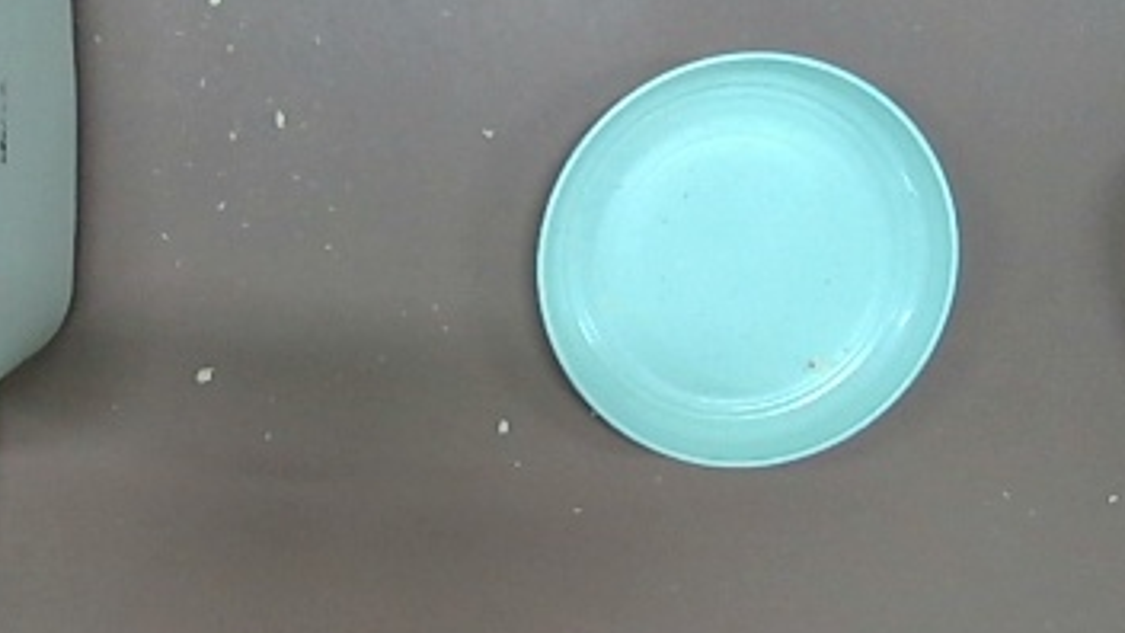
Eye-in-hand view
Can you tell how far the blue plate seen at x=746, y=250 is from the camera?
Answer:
Depth: 59.2 centimetres.
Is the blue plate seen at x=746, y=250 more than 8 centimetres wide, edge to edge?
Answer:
yes
